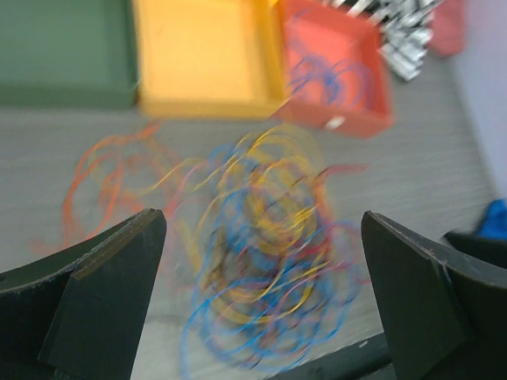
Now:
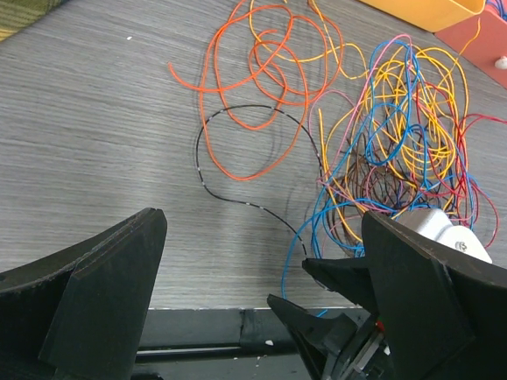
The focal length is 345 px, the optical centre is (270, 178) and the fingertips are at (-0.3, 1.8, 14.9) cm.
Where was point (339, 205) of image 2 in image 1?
[219, 293]
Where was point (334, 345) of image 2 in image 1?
out of view
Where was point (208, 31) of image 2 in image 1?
[60, 193]
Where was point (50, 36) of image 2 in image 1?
out of view
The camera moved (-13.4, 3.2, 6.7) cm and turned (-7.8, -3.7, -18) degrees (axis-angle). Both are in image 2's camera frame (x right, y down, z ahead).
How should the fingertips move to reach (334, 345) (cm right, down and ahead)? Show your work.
Match in image 1: out of view, so can't triangulate
Depth ≈ 19.0 cm
Right of the camera = (x - centre x) × depth / focal length = (334 - 270) × 19.0 / 345 = 3.5 cm
Down from the camera = (y - centre y) × depth / focal length = (345 - 178) × 19.0 / 345 = 9.2 cm
Offset = (right, down, depth) - fingertips = (3.5, 9.2, 19.0) - (-0.3, 1.8, 14.9) = (3.8, 7.4, 4.1) cm
Between the fingers? no
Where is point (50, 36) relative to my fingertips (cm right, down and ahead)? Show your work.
Match in image 1: out of view, so can't triangulate
Depth ≈ 25.4 cm
Right of the camera ≈ -16.5 cm
Down from the camera ≈ -10.6 cm
Offset = (right, down, depth) - fingertips = (-16.5, -10.6, 25.4) - (-0.3, 1.8, 14.9) = (-16.2, -12.4, 10.5) cm
Between the fingers? no
